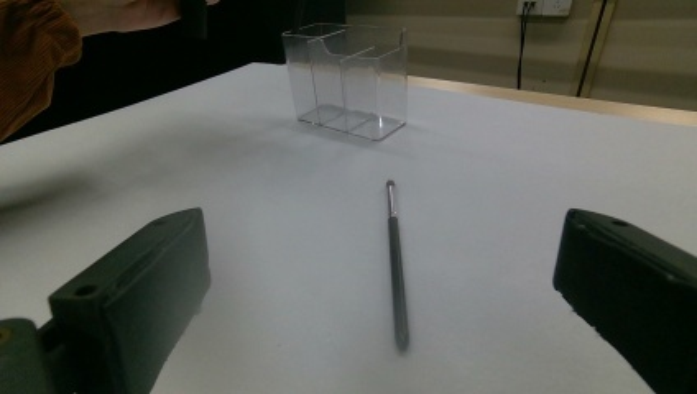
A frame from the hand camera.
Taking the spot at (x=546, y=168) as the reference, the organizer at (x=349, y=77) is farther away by 5 cm.
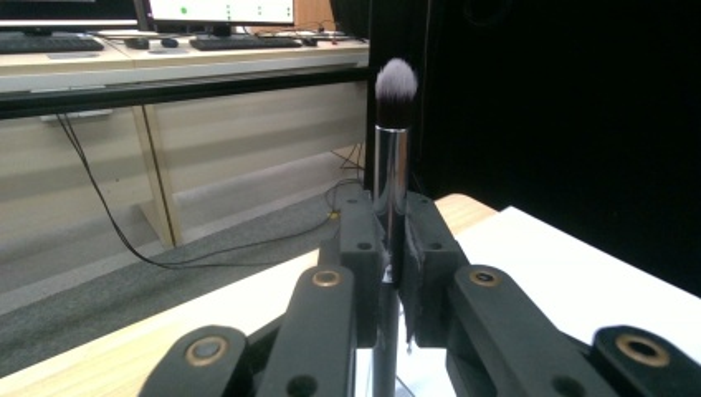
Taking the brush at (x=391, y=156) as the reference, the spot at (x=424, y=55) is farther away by 122 cm.
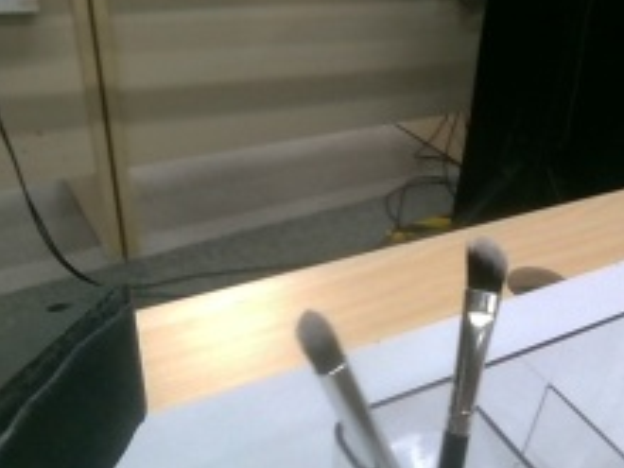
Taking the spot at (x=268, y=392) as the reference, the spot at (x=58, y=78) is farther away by 95 cm.
